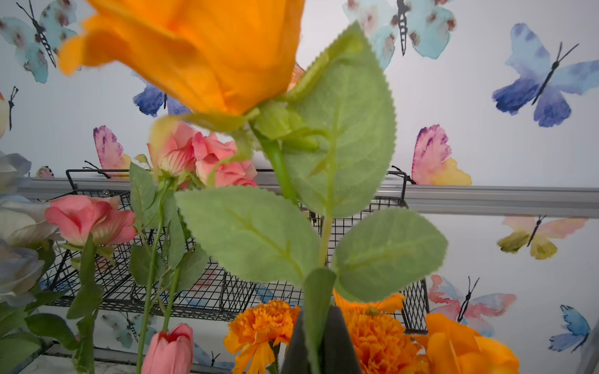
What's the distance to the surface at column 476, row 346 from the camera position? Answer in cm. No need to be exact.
13 cm
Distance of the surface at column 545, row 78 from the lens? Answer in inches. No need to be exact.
11 in
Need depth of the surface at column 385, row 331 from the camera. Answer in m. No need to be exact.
0.16 m
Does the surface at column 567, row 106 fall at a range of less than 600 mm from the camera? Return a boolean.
true
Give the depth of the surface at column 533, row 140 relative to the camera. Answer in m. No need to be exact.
0.31 m
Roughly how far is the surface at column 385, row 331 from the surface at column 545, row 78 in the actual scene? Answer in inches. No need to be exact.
15 in
